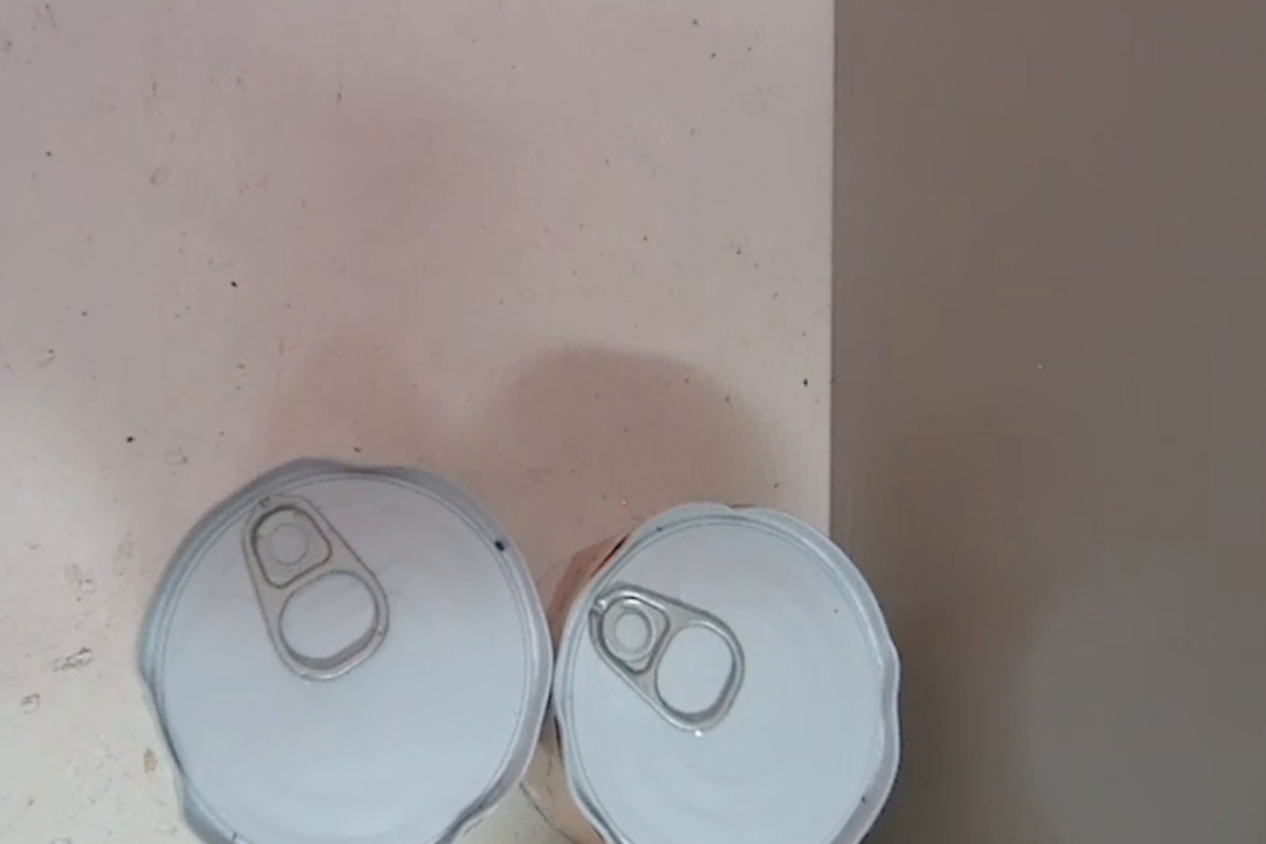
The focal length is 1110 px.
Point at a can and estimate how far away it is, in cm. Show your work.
Position in the image: (348, 636)
Endpoints: (161, 725), (541, 606)
Span in the image = √((541 − 161)² + (725 − 606)²) = 398 px
True span ≈ 7.1 cm
Depth = focal length × true span / span in the image = 1110 × 7.1 / 398 = 19.8 cm
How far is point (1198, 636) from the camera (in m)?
0.181
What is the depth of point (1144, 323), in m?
0.198
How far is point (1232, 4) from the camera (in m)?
0.187
